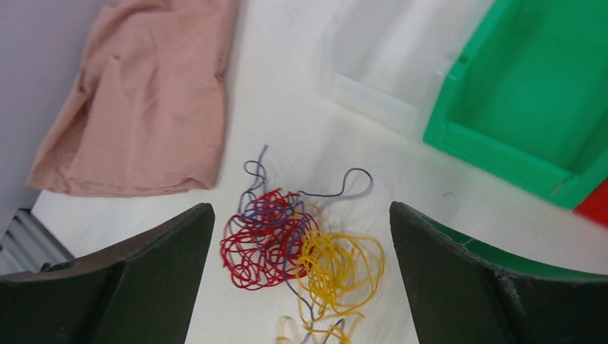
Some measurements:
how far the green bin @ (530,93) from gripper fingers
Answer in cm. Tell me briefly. The green bin @ (530,93) sits 26.2 centimetres from the gripper's fingertips.
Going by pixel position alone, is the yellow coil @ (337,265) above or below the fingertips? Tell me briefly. In the shot, the yellow coil @ (337,265) is below the fingertips.
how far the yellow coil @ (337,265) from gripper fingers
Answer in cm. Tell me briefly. The yellow coil @ (337,265) sits 18.3 centimetres from the gripper's fingertips.
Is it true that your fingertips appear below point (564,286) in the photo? No.
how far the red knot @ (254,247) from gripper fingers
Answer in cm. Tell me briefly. The red knot @ (254,247) sits 21.5 centimetres from the gripper's fingertips.
